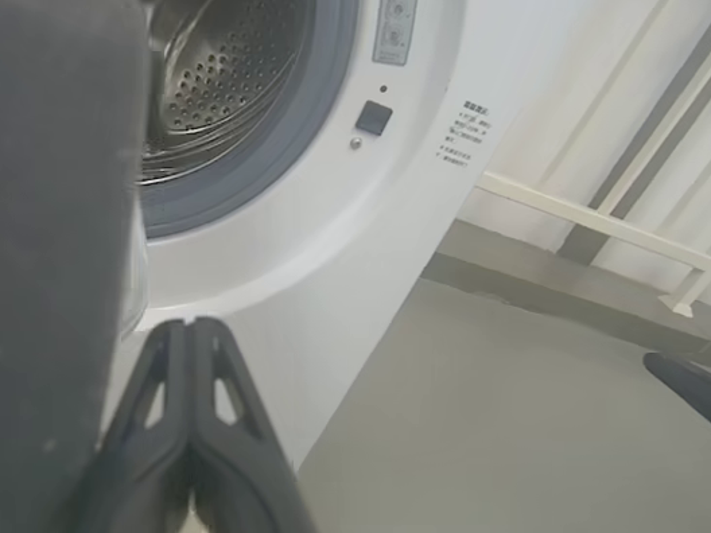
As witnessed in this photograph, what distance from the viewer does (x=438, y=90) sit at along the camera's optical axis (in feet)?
1.536

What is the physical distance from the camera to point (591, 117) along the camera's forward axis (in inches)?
57.83

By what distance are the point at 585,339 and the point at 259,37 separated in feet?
3.798

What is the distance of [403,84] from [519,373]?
84.6cm

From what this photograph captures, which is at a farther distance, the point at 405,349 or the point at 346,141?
the point at 405,349

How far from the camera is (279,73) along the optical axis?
1.525 feet

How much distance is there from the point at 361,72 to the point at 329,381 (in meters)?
0.264

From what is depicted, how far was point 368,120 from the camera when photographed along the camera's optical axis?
474mm

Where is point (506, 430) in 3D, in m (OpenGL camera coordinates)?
(0.211, -0.237, -1.065)

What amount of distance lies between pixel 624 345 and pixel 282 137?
120.4 cm

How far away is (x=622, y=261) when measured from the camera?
5.621ft

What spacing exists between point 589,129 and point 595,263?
35.2cm

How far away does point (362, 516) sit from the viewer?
2.591 ft

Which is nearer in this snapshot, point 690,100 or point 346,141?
point 346,141

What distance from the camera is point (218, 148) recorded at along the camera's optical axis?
19.32 inches

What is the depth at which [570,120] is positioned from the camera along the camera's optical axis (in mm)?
1462

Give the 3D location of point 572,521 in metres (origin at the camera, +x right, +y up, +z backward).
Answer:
(0.271, -0.328, -0.963)

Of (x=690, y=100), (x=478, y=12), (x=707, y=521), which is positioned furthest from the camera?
(x=690, y=100)

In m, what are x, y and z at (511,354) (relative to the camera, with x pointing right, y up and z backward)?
(0.259, -0.151, -1.262)

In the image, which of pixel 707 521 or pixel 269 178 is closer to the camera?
pixel 269 178

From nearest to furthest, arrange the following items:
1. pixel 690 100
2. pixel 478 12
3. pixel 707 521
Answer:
pixel 478 12, pixel 707 521, pixel 690 100

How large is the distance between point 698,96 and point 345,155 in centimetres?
120.9

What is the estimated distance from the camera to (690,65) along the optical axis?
1444 millimetres
